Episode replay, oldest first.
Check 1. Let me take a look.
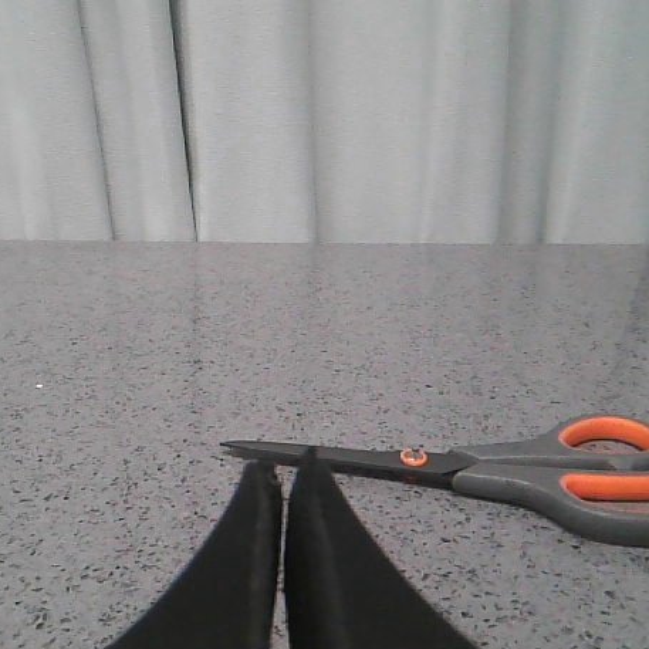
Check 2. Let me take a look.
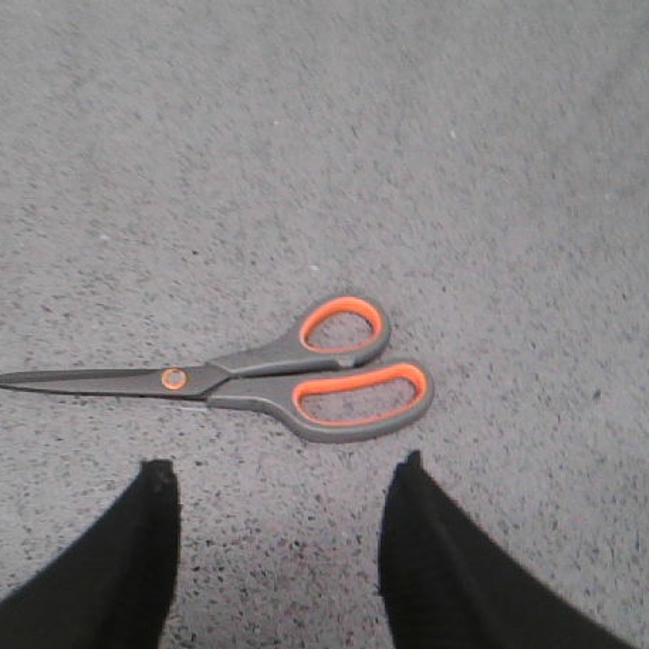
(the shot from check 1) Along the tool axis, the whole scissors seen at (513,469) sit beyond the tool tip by 14.0cm.
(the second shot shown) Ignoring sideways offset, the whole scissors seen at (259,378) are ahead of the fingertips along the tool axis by 19.7cm.
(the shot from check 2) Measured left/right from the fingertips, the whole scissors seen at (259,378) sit 1.0cm to the left.
